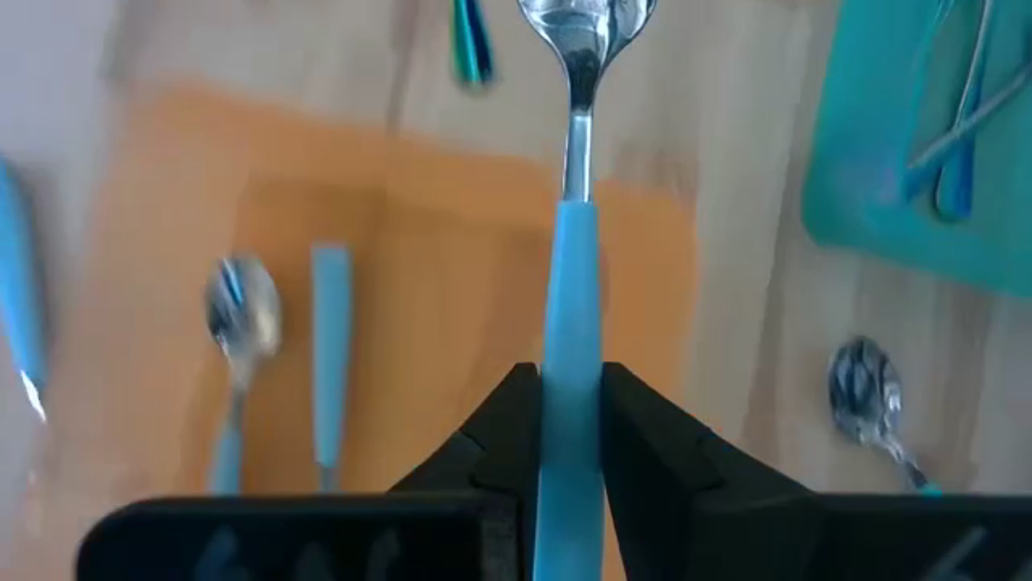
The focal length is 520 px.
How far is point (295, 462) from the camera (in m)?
0.218
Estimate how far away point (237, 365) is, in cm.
21.3
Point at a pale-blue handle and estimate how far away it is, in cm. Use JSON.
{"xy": [568, 547], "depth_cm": 9.0}
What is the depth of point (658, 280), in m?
0.244
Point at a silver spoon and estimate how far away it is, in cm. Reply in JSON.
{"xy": [242, 297], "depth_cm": 20.6}
